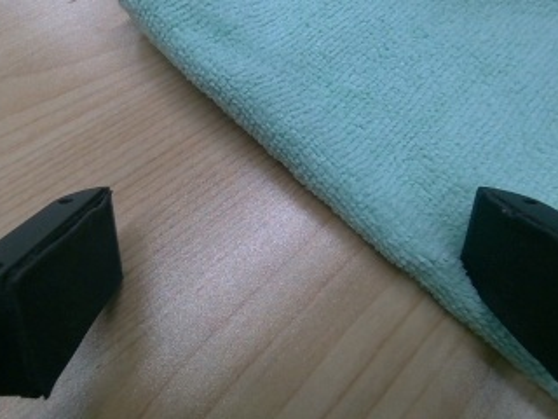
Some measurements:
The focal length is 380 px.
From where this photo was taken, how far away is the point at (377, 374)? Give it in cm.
9 cm

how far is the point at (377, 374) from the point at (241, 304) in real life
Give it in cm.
4 cm

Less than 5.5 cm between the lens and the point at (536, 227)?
no

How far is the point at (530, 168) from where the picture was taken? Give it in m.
0.10 m

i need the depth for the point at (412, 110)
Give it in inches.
4 in

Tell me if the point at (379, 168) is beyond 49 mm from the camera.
yes

